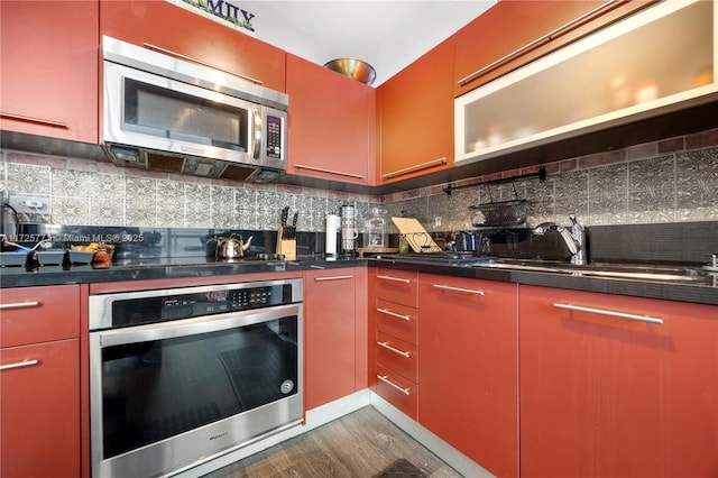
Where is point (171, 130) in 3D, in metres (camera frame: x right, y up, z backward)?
(-0.87, 0.50, -1.31)

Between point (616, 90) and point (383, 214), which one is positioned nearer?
point (616, 90)

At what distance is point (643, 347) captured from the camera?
746 mm

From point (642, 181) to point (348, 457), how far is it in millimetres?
1766

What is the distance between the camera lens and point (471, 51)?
144cm

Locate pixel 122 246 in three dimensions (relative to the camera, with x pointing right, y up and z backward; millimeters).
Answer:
(-1224, -38, -1473)

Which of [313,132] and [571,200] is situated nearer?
[571,200]

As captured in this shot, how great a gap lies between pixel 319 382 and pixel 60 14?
1952 millimetres

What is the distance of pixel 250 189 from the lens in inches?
73.2

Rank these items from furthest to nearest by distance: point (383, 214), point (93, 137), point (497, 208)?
point (383, 214)
point (497, 208)
point (93, 137)

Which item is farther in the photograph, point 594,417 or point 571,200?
point 571,200

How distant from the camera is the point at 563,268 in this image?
3.56 feet

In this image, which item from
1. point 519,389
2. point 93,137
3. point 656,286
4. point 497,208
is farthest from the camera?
point 497,208

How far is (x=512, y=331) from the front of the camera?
1.01 m

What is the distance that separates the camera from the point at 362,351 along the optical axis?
5.46 feet

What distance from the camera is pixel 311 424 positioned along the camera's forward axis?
59.1 inches

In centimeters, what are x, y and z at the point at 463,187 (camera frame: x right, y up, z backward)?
(68, 33, -185)

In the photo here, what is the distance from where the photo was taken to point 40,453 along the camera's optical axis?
90 cm

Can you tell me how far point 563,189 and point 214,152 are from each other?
1.74 meters

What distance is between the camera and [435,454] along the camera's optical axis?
133cm

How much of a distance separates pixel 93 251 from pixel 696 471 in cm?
200

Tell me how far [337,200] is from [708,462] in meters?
2.03

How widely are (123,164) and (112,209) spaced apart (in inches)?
9.4
